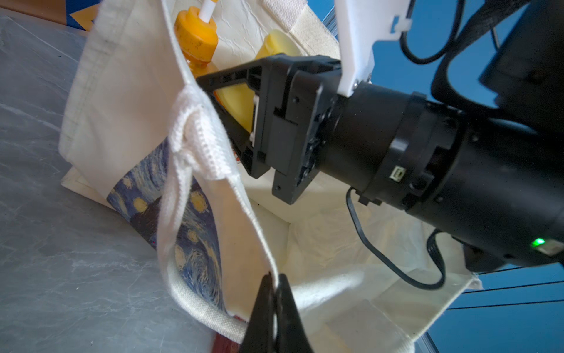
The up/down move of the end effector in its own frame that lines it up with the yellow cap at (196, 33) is 4.3 inches up.
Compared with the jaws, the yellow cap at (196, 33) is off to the left.
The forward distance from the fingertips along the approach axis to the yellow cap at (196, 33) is 5.1 inches.
